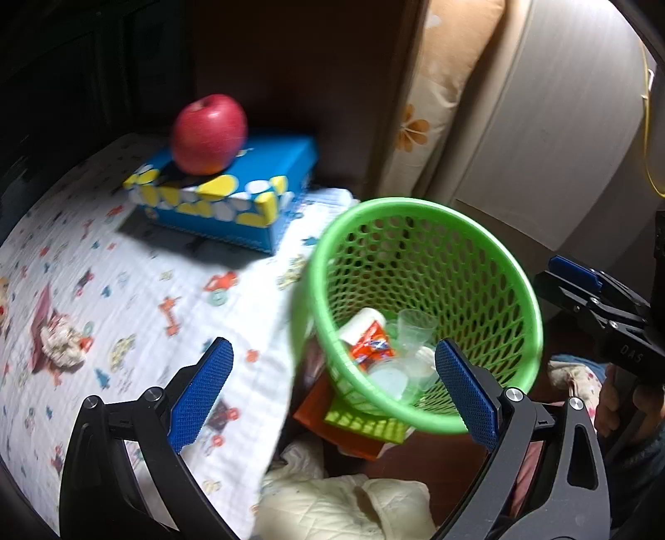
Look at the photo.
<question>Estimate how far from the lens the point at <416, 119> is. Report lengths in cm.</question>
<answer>51.1</answer>
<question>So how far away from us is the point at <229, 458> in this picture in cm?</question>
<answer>15.8</answer>
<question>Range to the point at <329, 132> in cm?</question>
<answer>30.7</answer>
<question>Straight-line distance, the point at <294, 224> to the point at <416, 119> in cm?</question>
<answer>42.8</answer>
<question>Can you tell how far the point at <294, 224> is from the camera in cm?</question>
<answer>32.2</answer>
